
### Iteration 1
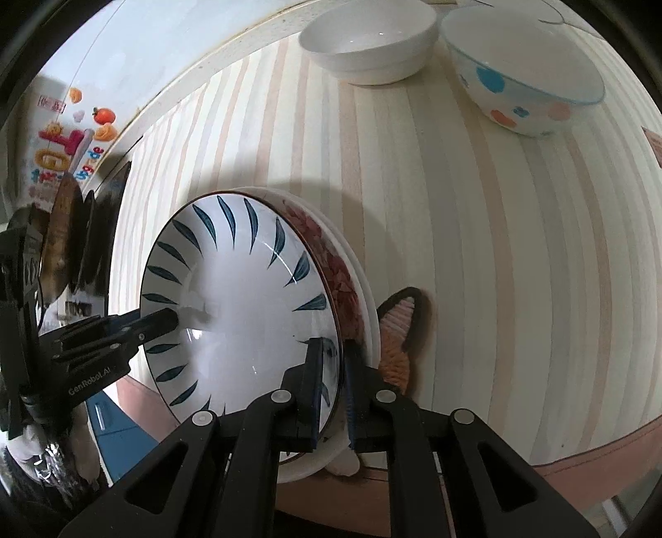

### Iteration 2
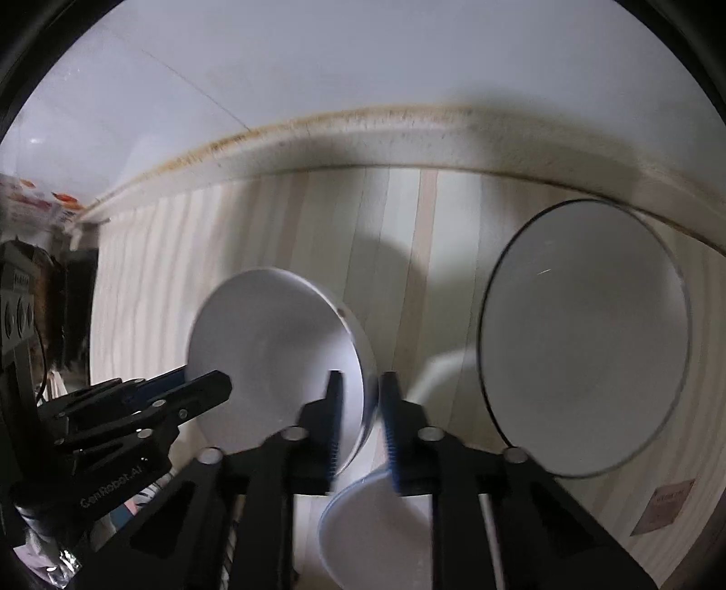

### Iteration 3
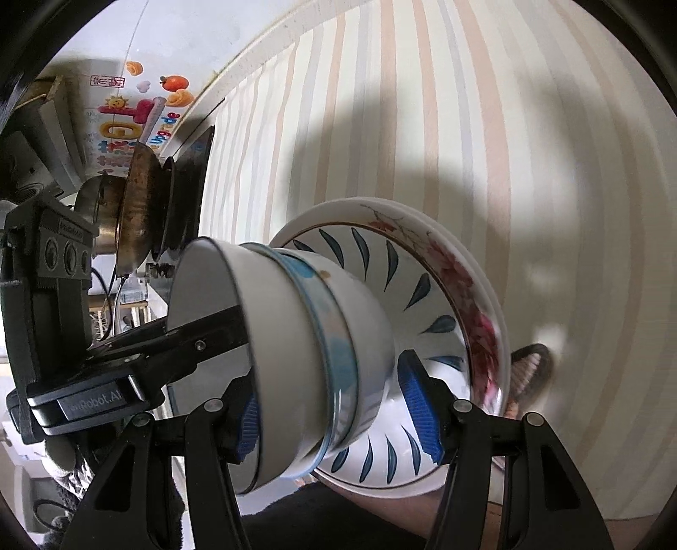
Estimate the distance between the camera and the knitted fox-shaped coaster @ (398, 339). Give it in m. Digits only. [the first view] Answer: 0.161
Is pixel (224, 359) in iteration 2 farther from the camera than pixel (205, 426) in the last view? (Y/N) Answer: Y
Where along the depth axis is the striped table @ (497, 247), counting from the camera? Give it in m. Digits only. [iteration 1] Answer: 0.142
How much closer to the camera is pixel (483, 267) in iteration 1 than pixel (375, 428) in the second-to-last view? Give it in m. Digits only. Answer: 0.033
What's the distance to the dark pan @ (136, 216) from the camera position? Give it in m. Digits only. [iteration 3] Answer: 0.372
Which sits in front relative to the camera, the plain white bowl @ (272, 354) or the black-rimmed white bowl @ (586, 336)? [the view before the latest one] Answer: black-rimmed white bowl
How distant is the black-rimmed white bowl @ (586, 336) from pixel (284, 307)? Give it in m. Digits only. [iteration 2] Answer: 0.190
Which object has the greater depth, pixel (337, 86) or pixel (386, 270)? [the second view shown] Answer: pixel (386, 270)
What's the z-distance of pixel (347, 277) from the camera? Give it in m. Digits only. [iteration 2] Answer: 0.191
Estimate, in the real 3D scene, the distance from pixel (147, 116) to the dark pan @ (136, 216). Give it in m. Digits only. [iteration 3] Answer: 0.318
